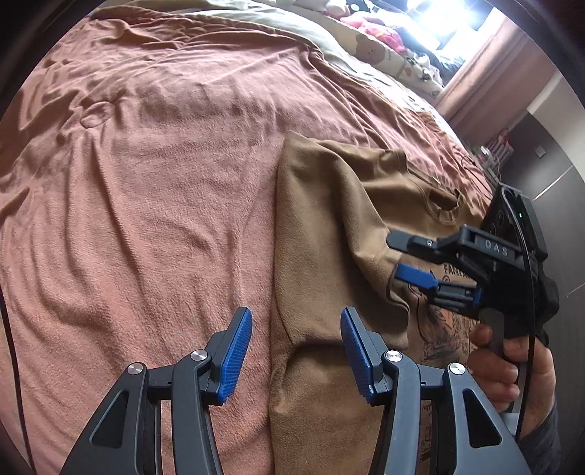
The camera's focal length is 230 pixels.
Query: At which pixel can you see the brown T-shirt, and how far away, in m? Write "missing" for anything that's not in the picture.
Result: [329, 226], 0.202 meters
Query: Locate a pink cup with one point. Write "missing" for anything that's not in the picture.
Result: missing
